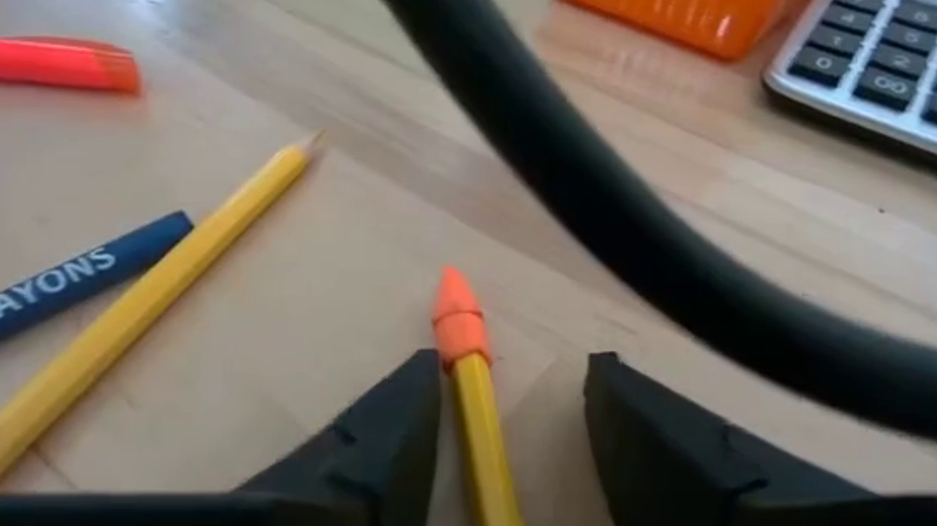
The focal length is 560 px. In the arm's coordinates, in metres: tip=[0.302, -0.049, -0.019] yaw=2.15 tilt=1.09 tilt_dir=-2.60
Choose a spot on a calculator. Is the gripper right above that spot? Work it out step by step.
Calculator: at (910, 59)
Where the gripper would land: (514, 391)
Error right in the image ≈ 0.144 m
Error up in the image ≈ 0.127 m
Image right, in the arm's axes = (cos(yaw), sin(yaw)) = (cos(2.15), sin(2.15)) = (-0.547, 0.837)
Image up, in the arm's axes = (-sin(yaw), cos(yaw)) = (-0.837, -0.547)
Move = error right * image right + error up * image up = 0.144 * (-0.547, 0.837) + 0.127 * (-0.837, -0.547) = (-0.185, 0.051) m
Target = tip + move = (0.302, -0.049) + (-0.185, 0.051) = (0.117, 0.002) m
Distance to move = sqrt((-0.185)^2 + 0.051^2) = 0.192 m
Lined up (within 0.02 m)? 0.192 >= 0.02, so no
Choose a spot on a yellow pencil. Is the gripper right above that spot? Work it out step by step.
Yellow pencil: at (478, 423)
Where the gripper would land: (514, 391)
Error right in the image ≈ -0.008 m
Error up in the image ≈ -0.011 m
Image right, in the arm's axes = (cos(yaw), sin(yaw)) = (cos(2.15), sin(2.15)) = (-0.547, 0.837)
Image up, in the arm's axes = (-sin(yaw), cos(yaw)) = (-0.837, -0.547)
Move = error right * image right + error up * image up = -0.008 * (-0.547, 0.837) + (-0.011) * (-0.837, -0.547) = (0.014, -0.001) m
Target = tip + move = (0.302, -0.049) + (0.014, -0.001) = (0.316, -0.050) m
Distance to move = sqrt(0.014^2 + (-0.001)^2) = 0.014 m
Lined up (within 0.02 m)? 0.014 < 0.02, so yes
